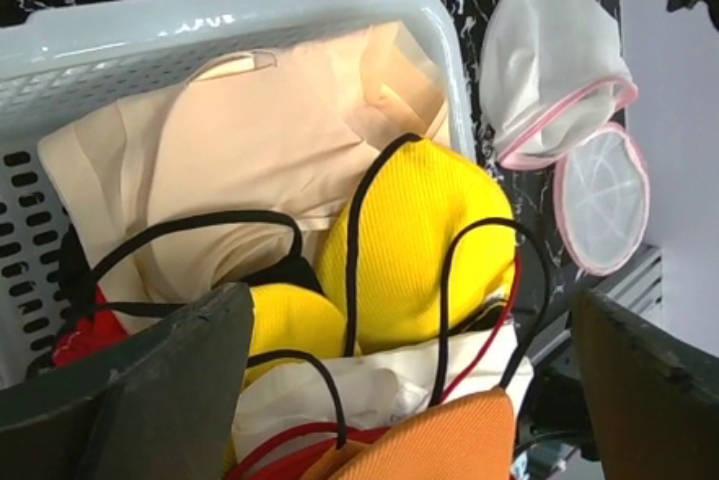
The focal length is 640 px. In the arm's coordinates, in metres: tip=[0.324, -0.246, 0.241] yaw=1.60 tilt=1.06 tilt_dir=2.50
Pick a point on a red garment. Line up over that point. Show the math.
Red garment: at (98, 330)
Spot straight below the gripper: (140, 227)
Error right in the image: about -0.012 m
Error up in the image: about -0.042 m
Image right, in the arm's axes = (cos(yaw), sin(yaw)) = (cos(1.60), sin(1.60)) = (-0.029, 1.000)
Image up, in the arm's axes = (-sin(yaw), cos(yaw)) = (-1.000, -0.029)
Move = error right * image right + error up * image up = -0.012 * (-0.029, 1.000) + (-0.042) * (-1.000, -0.029) = (0.042, -0.011) m
New position = tip + move = (0.324, -0.246) + (0.042, -0.011) = (0.366, -0.257) m
Length of the move = sqrt(0.042^2 + (-0.011)^2) = 0.043 m
Lined up before moving (within 0.02 m)? 0.043 >= 0.02, so no
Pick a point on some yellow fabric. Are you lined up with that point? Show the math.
Yellow fabric: at (427, 195)
Spot straight below the gripper: (140, 227)
Error right in the image: about 0.110 m
Error up in the image: about 0.009 m
Image right, in the arm's axes = (cos(yaw), sin(yaw)) = (cos(1.60), sin(1.60)) = (-0.029, 1.000)
Image up, in the arm's axes = (-sin(yaw), cos(yaw)) = (-1.000, -0.029)
Move = error right * image right + error up * image up = 0.110 * (-0.029, 1.000) + 0.009 * (-1.000, -0.029) = (-0.012, 0.110) m
New position = tip + move = (0.324, -0.246) + (-0.012, 0.110) = (0.312, -0.136) m
Length of the move = sqrt((-0.012)^2 + 0.110^2) = 0.111 m
Lined up (within 0.02 m)? 0.111 >= 0.02, so no
